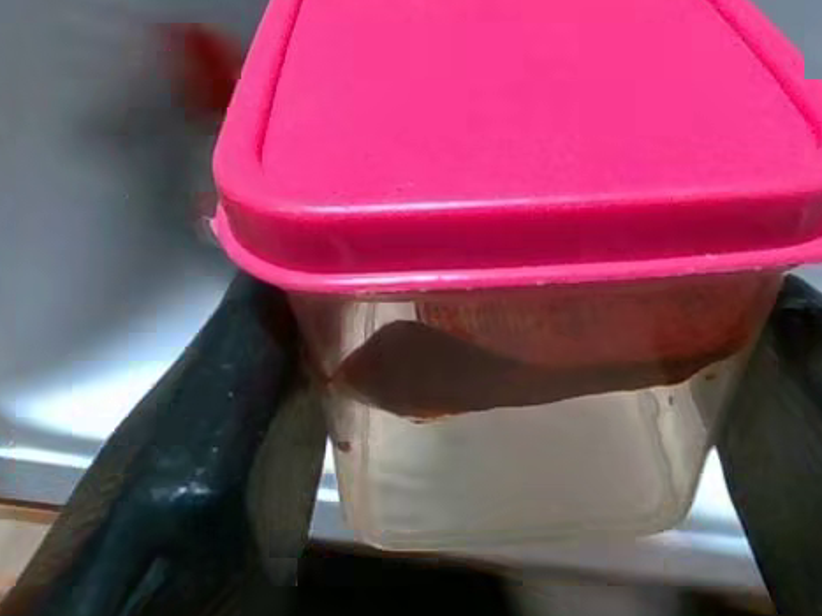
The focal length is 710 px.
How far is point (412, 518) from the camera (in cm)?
10.2
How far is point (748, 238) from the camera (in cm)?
6.5
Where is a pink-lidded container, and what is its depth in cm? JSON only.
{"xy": [530, 166], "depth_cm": 6.6}
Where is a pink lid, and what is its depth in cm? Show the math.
Pixel: (504, 95)
Endpoints: (231, 106), (819, 82)
Size in the image = √((819 − 231)² + (106 − 82)²) = 588 px
Real size ≈ 6.4 cm
Depth = focal length × real size / size in the image = 710 × 6.4 / 588 = 7.7 cm
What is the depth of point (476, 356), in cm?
7.9
